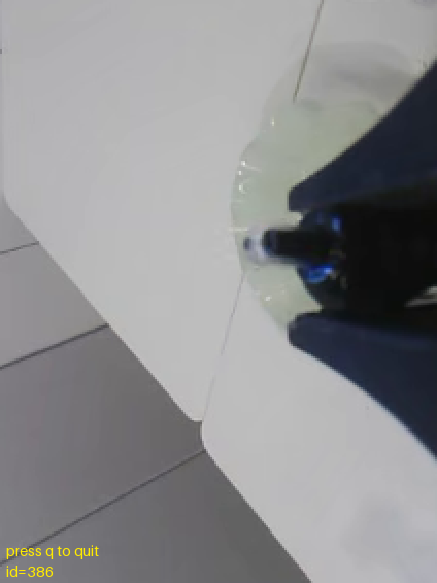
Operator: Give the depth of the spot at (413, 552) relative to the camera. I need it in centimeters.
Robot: approximately 67.0 cm
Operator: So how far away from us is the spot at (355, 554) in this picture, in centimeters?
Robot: approximately 74.2 cm
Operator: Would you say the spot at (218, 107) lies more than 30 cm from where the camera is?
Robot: yes
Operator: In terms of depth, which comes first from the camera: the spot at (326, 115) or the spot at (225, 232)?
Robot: the spot at (326, 115)
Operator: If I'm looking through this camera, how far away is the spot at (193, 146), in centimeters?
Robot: approximately 73.8 cm
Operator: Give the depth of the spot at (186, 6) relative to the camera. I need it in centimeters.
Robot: approximately 67.8 cm
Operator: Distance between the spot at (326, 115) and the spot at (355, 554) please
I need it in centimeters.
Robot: approximately 46.0 cm
